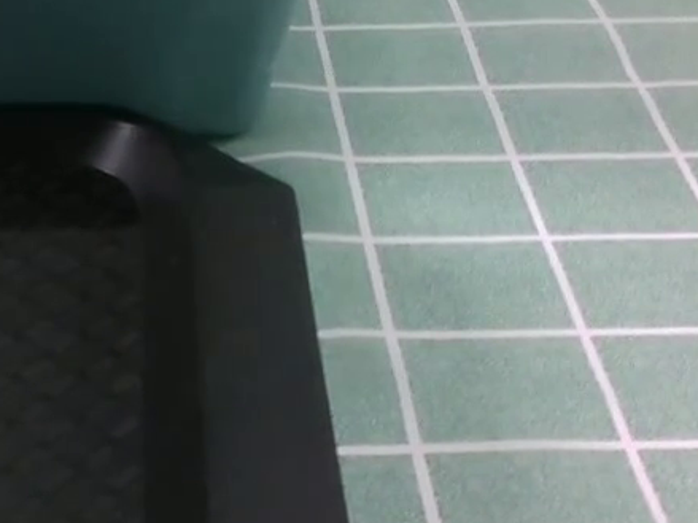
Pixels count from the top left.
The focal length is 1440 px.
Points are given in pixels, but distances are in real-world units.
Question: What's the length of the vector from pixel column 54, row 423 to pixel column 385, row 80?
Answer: approx. 19.2 cm

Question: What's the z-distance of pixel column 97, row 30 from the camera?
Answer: approx. 38.3 cm

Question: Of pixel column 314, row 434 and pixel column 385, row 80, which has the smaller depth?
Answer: pixel column 314, row 434

